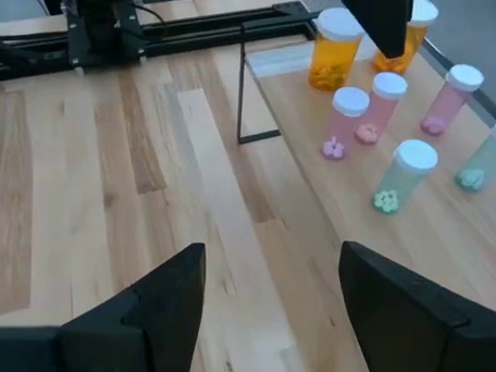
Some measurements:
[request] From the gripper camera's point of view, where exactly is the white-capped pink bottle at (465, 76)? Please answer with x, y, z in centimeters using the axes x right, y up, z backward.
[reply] (18.3, 9.9, -28.7)
